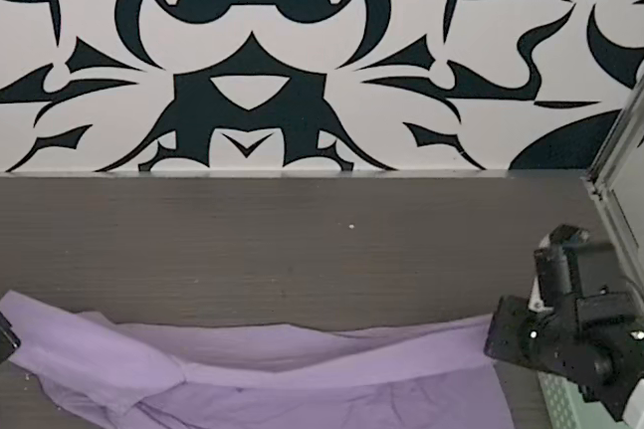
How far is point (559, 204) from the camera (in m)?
1.242
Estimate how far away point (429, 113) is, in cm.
119.4
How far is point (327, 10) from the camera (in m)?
1.053
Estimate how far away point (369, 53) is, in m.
1.114
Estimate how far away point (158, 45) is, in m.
1.105
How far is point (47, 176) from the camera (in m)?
1.260
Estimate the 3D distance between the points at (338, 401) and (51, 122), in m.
0.623
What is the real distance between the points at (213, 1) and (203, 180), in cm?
31.5
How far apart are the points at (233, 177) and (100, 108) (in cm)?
24.1
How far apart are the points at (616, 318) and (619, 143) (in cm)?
68.8
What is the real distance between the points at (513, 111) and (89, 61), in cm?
66.0
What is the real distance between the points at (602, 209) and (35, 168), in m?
0.946
